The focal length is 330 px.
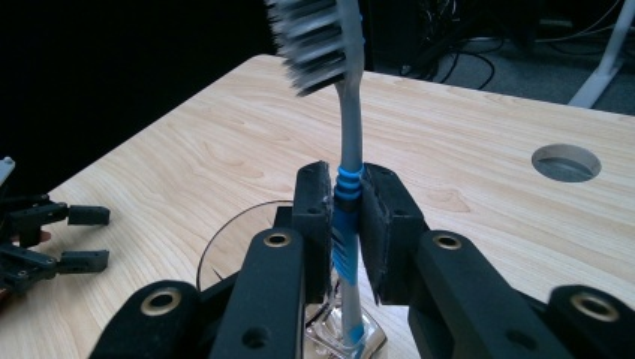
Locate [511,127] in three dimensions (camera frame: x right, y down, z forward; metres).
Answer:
(0.200, -0.054, 0.331)

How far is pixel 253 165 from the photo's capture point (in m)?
0.395

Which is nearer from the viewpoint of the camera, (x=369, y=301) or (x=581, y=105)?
(x=369, y=301)

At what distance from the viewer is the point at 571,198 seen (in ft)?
0.855

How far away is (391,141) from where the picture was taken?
1.189ft

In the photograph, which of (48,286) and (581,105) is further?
(581,105)

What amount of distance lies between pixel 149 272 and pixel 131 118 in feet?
1.720

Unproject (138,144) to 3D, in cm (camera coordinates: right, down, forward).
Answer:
(-27.8, -5.7, 50.7)

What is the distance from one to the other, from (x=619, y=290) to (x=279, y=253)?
0.823 ft

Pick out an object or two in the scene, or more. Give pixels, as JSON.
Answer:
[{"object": "mug", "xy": [241, 244]}, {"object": "toothbrush", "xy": [345, 150]}]

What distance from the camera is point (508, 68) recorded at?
1506mm

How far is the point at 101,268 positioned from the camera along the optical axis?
329mm

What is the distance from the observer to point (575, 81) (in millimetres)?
1325

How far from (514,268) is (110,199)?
0.454 meters

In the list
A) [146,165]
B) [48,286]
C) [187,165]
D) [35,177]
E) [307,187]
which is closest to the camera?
[307,187]

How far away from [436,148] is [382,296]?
0.283 metres

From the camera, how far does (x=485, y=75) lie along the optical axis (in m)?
1.505

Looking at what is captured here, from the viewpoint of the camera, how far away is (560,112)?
1.076 ft
